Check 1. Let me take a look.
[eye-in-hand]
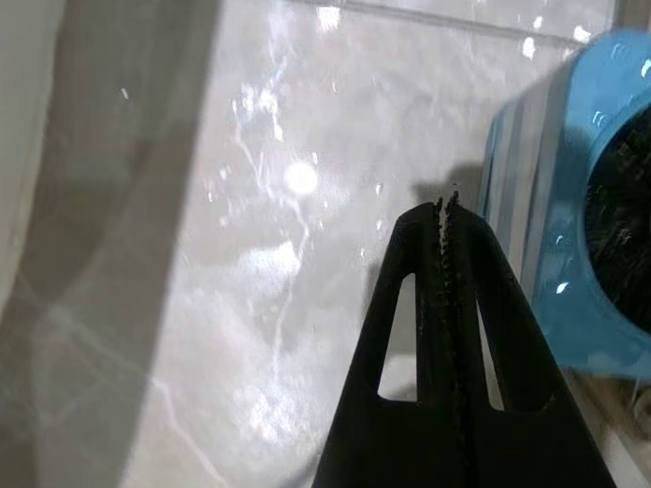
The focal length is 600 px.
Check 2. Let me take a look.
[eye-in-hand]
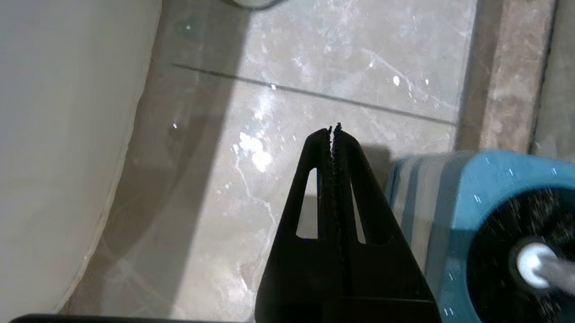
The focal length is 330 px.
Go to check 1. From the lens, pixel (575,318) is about 0.167 m away.
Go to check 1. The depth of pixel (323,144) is 0.336 m.
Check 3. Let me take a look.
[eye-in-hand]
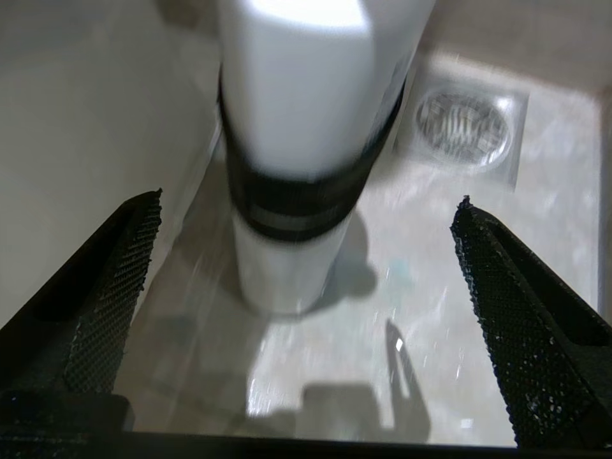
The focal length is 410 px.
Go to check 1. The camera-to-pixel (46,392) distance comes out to 0.361 m.
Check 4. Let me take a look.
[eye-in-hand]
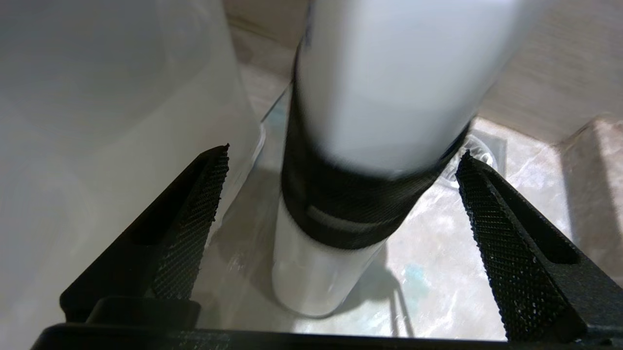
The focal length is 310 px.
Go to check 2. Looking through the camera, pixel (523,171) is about 0.140 m away.
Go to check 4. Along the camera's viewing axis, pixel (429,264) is 0.278 m out.
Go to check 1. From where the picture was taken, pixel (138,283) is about 0.349 m away.
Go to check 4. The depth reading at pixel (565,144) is 0.366 m.
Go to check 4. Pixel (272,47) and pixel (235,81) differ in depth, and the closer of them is pixel (235,81).
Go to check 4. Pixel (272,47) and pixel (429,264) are 0.349 m apart.
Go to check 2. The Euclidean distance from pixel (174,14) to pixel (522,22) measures 0.330 m.
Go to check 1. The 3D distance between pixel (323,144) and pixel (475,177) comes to 0.087 m.
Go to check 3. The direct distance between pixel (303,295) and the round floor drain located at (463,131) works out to 0.240 m.
